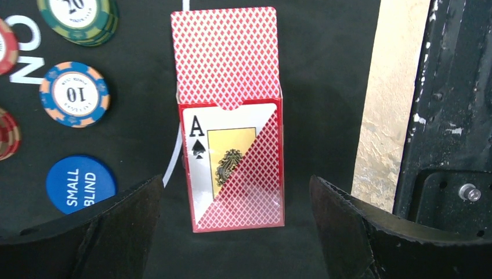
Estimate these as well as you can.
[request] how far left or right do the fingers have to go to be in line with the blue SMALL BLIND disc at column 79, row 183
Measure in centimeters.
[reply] 11.5 centimeters to the left to line up with the blue SMALL BLIND disc at column 79, row 183.
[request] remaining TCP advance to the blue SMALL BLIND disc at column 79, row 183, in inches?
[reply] Looks like 0.6 inches.
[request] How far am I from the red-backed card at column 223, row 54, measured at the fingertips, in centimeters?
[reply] I'd put it at 7.8 centimeters.
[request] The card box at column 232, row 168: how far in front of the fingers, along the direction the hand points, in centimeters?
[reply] Still 1.6 centimeters.
